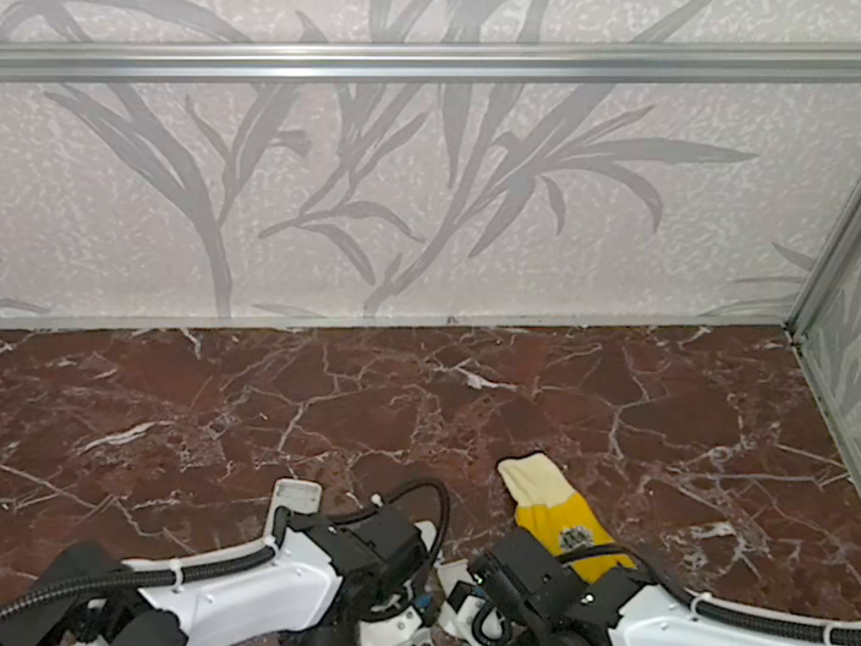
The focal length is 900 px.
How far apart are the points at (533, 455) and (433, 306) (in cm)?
29.5
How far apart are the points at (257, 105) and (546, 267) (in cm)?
45.2
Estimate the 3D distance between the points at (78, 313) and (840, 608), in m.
1.028
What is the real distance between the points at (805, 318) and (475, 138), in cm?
55.9
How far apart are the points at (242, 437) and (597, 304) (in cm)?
54.4
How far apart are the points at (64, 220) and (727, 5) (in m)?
0.814
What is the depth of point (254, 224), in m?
1.175
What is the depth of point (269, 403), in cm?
116.8
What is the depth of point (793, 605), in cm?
98.5
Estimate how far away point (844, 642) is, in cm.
51.3
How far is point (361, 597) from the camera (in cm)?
68.6
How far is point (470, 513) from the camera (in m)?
1.061
